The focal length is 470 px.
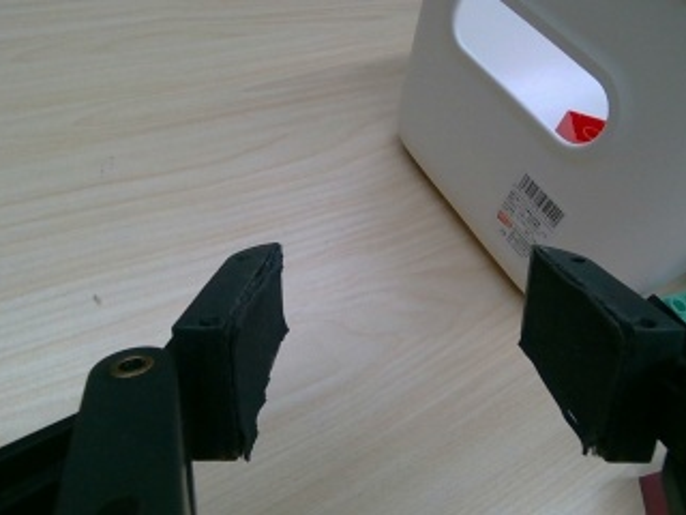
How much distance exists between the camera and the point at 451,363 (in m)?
0.208

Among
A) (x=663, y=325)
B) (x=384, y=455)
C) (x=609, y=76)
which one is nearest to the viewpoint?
(x=663, y=325)

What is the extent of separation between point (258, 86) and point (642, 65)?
8.97 inches

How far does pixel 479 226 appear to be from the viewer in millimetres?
233

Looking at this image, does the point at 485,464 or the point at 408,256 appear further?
the point at 408,256

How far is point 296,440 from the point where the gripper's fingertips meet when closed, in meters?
0.099

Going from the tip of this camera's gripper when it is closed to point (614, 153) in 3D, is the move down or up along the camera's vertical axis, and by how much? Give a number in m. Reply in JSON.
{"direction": "up", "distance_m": 0.043}

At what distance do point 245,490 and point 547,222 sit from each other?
0.157m

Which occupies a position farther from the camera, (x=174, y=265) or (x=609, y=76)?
(x=174, y=265)

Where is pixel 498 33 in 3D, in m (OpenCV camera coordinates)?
(0.096, -0.138, 0.282)

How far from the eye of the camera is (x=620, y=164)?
0.503 ft

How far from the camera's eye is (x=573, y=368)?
0.268 ft

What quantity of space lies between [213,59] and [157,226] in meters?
0.145

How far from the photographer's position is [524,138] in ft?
0.609

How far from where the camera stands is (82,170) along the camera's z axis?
9.64 inches

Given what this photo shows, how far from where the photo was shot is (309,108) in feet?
0.977

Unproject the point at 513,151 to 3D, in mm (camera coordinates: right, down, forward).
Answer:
(72, -45, 193)

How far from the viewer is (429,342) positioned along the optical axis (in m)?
0.212

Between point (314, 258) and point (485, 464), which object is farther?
point (314, 258)

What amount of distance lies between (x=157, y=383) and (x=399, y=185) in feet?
0.720

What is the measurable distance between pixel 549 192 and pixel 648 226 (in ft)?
0.125

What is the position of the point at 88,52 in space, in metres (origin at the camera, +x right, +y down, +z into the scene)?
(-0.161, -0.130, 0.301)

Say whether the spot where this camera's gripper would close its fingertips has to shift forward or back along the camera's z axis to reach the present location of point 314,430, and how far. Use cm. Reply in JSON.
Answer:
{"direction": "forward", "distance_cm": 7.1}

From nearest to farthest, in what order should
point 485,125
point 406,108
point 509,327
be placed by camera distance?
point 485,125 < point 509,327 < point 406,108

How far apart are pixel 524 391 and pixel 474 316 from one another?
4.1 cm

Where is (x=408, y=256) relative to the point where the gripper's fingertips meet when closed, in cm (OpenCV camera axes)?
(1.9, -0.8, 12.6)

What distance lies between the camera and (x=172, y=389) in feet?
0.209
